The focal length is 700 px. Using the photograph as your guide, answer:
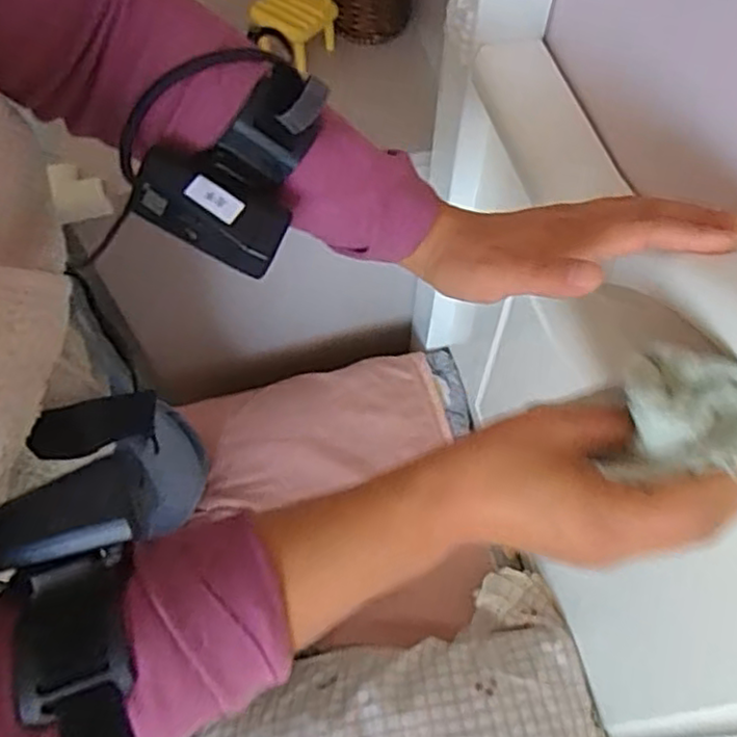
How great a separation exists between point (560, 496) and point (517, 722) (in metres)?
0.446

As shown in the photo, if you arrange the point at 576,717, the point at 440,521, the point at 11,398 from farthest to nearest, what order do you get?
the point at 576,717
the point at 440,521
the point at 11,398

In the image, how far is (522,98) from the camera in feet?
1.741

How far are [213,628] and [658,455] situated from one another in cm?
18.7

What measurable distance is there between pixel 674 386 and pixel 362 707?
0.499m

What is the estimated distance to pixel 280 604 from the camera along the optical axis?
0.963 feet

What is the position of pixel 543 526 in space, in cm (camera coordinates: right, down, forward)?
(7.5, 6.4, 29.2)

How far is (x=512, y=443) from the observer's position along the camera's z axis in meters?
0.302

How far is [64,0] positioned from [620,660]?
688 millimetres

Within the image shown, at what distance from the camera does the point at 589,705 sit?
26.55 inches

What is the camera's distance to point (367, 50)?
82.0 cm

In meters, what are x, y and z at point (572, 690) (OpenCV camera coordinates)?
(0.194, 0.294, 0.668)

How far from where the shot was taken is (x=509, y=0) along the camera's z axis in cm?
48.2

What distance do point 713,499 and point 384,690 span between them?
486 millimetres

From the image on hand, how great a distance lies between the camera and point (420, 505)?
302mm

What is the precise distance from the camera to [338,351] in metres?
0.959

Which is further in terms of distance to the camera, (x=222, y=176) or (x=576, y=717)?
(x=576, y=717)

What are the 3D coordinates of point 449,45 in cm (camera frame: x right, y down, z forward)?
(6.9, -27.0, 54.8)

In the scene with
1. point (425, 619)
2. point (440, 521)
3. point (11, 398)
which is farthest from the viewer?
point (425, 619)

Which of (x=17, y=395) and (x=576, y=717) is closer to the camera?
(x=17, y=395)

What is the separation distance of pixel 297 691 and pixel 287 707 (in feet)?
0.058

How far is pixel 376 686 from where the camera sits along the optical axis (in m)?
0.680

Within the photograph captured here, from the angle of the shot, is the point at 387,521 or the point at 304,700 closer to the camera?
the point at 387,521
